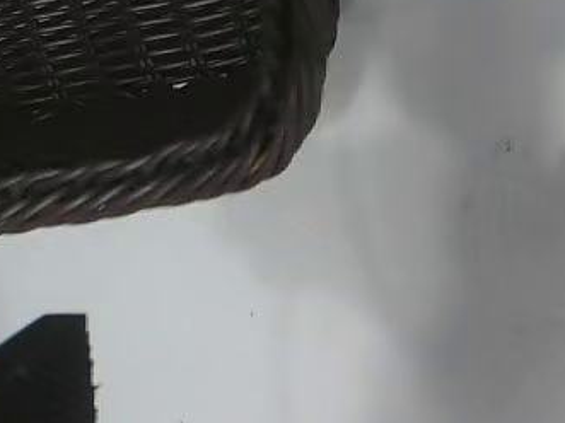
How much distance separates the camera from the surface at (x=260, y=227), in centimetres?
About 33.8 cm from the camera.

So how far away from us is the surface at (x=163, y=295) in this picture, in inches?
The camera is 14.2 in from the surface at (x=163, y=295).

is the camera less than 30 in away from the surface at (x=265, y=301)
yes

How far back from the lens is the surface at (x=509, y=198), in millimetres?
It's 281 mm away.

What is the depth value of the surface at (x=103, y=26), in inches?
Close to 14.3 in.

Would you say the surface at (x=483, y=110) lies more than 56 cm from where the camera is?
no

